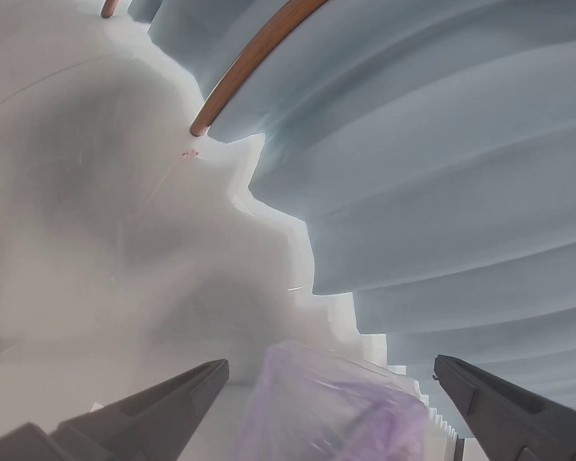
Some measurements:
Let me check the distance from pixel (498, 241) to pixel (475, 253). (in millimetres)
It's about 34 mm.
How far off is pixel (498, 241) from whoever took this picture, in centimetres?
Pixel (498, 241) sits about 19.0 cm away.
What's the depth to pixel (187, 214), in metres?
I'd estimate 0.323 m.
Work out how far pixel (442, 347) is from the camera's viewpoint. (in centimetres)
It's roughly 41.3 cm from the lens.
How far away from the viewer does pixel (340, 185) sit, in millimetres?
The depth is 343 mm.
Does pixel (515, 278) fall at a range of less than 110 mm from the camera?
no
